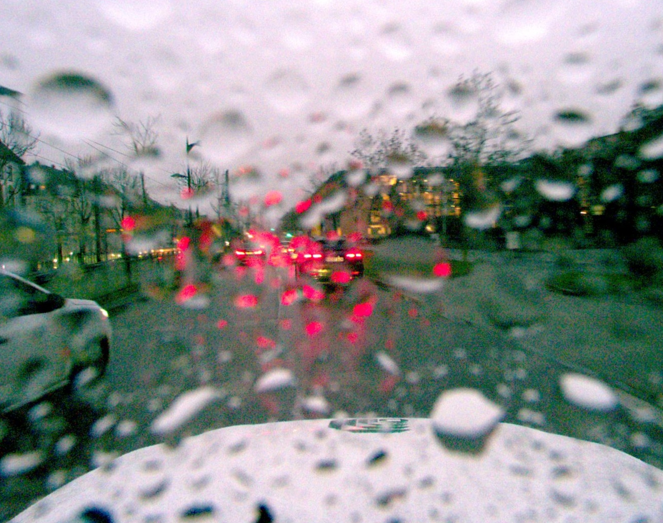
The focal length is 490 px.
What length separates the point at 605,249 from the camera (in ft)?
80.8

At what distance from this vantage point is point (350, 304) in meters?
13.7

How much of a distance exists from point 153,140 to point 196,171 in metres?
11.3

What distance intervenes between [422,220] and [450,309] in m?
54.0

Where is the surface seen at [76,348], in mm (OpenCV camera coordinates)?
(-2415, 805, 4895)

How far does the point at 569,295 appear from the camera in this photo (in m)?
10.5

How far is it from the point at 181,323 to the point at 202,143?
1617cm

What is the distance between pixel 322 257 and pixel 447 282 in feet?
13.3

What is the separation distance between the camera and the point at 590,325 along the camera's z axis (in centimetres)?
751

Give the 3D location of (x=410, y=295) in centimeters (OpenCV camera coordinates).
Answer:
(214, 86, 1297)

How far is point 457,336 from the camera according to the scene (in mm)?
7364

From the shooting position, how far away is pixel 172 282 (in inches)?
694

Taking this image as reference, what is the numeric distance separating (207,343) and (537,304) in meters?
6.46

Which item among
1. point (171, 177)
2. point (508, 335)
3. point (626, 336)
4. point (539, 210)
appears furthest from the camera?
point (539, 210)

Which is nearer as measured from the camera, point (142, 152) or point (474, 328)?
point (474, 328)

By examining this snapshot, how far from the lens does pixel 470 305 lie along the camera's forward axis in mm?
10179

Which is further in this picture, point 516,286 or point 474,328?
point 516,286

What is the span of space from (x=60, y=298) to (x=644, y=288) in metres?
11.0

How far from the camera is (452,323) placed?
850 centimetres

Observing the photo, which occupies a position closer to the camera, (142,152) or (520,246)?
(142,152)

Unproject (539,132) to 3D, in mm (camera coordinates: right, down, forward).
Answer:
(7768, -4742, 17506)

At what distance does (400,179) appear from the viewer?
3252 centimetres

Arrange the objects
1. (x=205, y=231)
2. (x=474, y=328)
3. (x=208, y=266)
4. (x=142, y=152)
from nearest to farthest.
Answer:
1. (x=474, y=328)
2. (x=142, y=152)
3. (x=208, y=266)
4. (x=205, y=231)
